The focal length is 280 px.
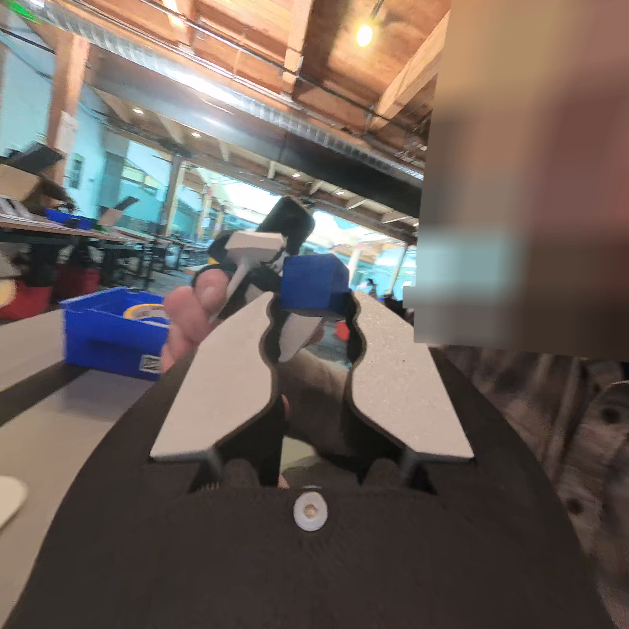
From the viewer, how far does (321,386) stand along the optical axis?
396 mm

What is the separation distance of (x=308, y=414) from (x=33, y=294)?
2.660 meters

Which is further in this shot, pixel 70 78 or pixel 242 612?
pixel 70 78

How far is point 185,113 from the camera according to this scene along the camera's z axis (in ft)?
12.526

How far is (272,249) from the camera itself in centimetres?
13.2

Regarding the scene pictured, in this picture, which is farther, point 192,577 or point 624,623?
point 624,623

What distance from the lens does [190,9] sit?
312.5cm

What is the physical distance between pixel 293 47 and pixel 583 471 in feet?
12.655

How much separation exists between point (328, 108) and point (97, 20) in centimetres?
265.1

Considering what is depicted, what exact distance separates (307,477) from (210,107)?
4823 millimetres

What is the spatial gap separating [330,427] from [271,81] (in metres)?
4.623

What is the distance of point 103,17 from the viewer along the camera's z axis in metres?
3.051

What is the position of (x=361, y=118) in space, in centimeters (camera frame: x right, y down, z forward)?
(66.6, -274.3, 396.8)

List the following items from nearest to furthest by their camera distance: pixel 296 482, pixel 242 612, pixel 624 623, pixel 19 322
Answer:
1. pixel 242 612
2. pixel 624 623
3. pixel 296 482
4. pixel 19 322

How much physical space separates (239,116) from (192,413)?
15.939 ft

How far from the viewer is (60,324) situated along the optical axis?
57.0 cm

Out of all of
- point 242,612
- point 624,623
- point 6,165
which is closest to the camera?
point 242,612

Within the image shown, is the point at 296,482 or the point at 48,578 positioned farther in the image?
the point at 296,482

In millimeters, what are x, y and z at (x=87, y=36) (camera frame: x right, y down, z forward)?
(-2420, -2954, 3016)

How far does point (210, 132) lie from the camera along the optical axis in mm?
3931

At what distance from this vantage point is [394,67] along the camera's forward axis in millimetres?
3201

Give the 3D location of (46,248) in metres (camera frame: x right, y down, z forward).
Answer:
(-2.227, -0.537, 2.316)

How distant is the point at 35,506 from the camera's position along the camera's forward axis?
9.18 inches
